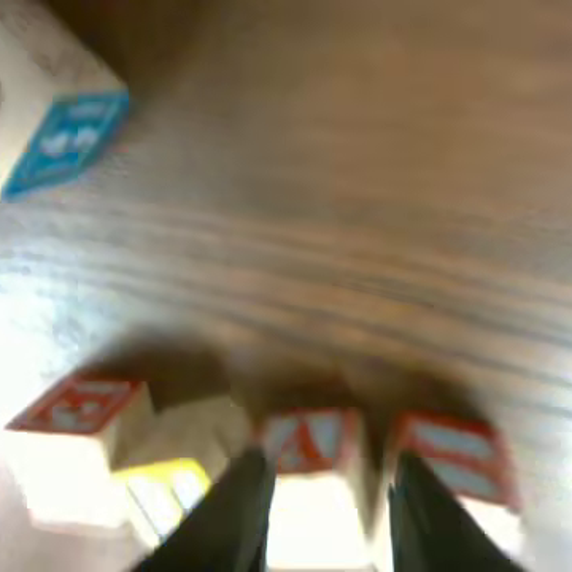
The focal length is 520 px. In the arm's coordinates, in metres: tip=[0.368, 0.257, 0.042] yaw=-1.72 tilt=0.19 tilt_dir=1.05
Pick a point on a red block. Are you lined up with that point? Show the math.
Red block: at (313, 461)
Going straight down, the gripper lands at: (359, 351)
Offset right in the image ≈ -0.008 m
Offset up in the image ≈ -0.019 m
Image right, in the arm's axes = (cos(yaw), sin(yaw)) = (cos(-1.72), sin(-1.72)) = (-0.149, -0.989)
Image up, in the arm's axes = (-sin(yaw), cos(yaw)) = (0.989, -0.149)
Move = offset right × image right + offset up × image up = -0.008 × (-0.149, -0.989) + (-0.019) × (0.989, -0.149) = (-0.018, 0.011) m
New position = tip + move = (0.368, 0.257) + (-0.018, 0.011) = (0.350, 0.268) m
Distance to move = √((-0.018)² + 0.011²) = 0.021 m
Lined up (within 0.02 m)? 0.021 ≥ 0.02, so no
